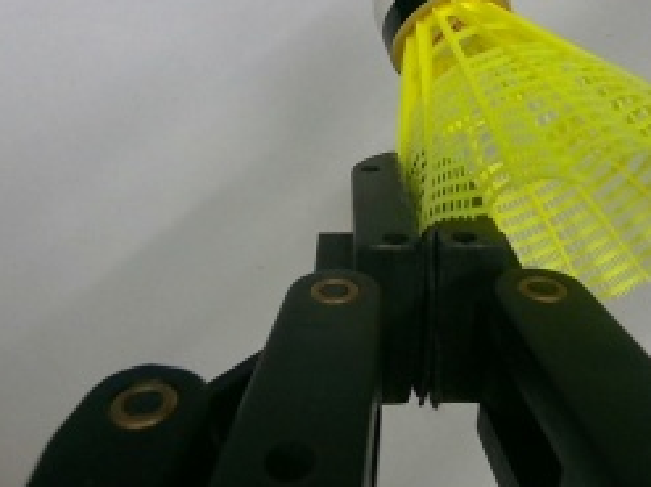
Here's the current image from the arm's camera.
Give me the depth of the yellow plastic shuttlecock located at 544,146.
approximately 85 millimetres
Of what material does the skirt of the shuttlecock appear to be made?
Plastic mesh
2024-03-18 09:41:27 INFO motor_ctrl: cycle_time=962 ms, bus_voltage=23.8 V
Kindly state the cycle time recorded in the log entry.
962 ms
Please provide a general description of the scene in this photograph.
A black mechanical gripper extends upward from the bottom of the view, with its jaws close together. A bright yellow shuttlecock with an open-mesh skirt is at the upper right, by the tips of the jaws. The background is plain and pale grey.
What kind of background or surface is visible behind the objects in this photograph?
The background is a plain, pale grey surface with soft shadows.
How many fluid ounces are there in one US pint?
There are 16 US fluid ounces in one US pint.
